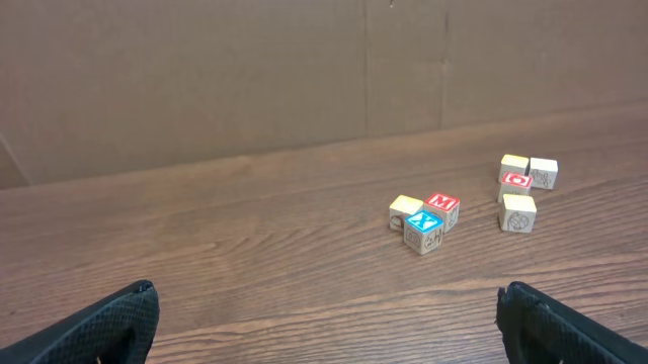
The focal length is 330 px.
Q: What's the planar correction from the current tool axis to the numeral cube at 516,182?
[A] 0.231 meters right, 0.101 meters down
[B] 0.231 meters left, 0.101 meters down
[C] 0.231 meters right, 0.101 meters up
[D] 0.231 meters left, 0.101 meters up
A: A
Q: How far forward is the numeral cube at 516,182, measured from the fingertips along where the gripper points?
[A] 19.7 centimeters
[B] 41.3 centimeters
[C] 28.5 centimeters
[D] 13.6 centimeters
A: C
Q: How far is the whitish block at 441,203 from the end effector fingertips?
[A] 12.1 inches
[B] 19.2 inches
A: A
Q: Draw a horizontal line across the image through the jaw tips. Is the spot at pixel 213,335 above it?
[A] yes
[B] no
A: B
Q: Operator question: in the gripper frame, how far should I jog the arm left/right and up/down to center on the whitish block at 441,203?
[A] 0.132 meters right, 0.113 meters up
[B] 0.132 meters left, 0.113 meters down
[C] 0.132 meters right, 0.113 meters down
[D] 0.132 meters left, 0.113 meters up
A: C
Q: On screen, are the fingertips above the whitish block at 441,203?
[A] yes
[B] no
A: B
